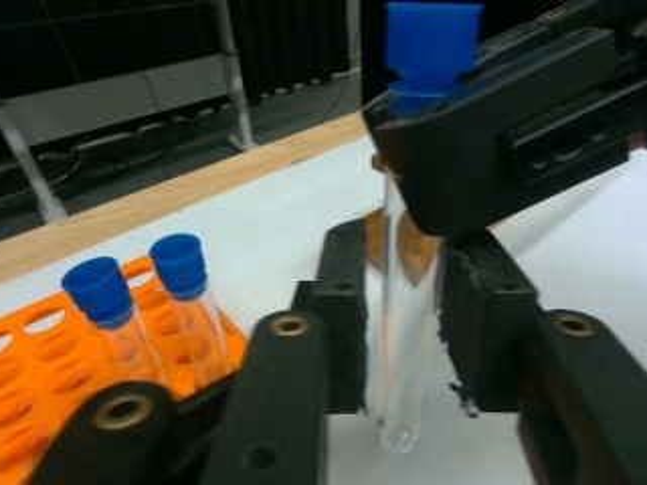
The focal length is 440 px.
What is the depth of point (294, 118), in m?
2.19
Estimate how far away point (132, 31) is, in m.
1.72
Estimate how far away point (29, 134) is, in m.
1.39
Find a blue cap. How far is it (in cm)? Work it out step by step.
Position in the image: (94, 285)
Endpoints: (81, 264), (126, 321)
Span in pixels = √((126 - 81)² + (321 - 264)²) = 73 px
True span ≈ 2.2 cm
Depth = focal length · true span / span in pixels = 440 · 2.2 / 73 = 13.3 cm
